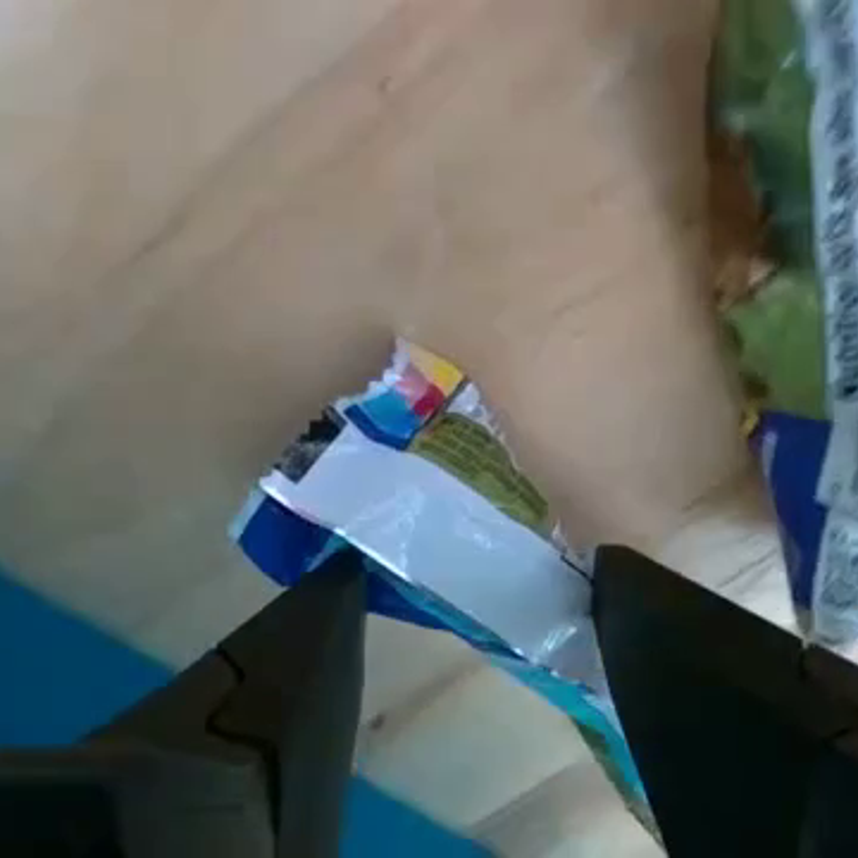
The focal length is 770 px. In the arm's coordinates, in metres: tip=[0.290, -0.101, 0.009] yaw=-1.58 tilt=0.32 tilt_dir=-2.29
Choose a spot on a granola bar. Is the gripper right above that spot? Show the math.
Granola bar: at (420, 504)
Going straight down, the gripper lands at: (473, 571)
Gap right in the image ≈ -0.008 m
Gap up in the image ≈ 0.014 m
Image right, in the arm's axes = (cos(yaw), sin(yaw)) = (cos(-1.58), sin(-1.58)) = (-0.009, -1.000)
Image up, in the arm's axes = (-sin(yaw), cos(yaw)) = (1.000, -0.009)
Move = gap right × image right + gap up × image up = -0.008 × (-0.009, -1.000) + 0.014 × (1.000, -0.009) = (0.014, 0.008) m
Target = tip + move = (0.290, -0.101) + (0.014, 0.008) = (0.304, -0.093) m
Distance to move = √(0.014² + 0.008²) = 0.016 m
Lined up (within 0.02 m)? 0.016 < 0.02, so yes
